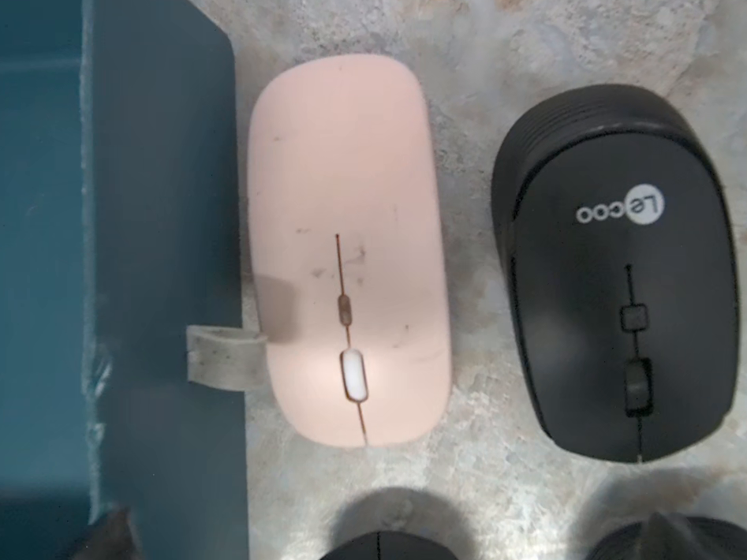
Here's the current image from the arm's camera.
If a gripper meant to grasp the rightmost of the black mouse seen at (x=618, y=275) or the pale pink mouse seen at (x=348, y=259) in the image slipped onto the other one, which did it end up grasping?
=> the pale pink mouse
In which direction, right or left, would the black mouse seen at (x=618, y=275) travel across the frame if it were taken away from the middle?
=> right
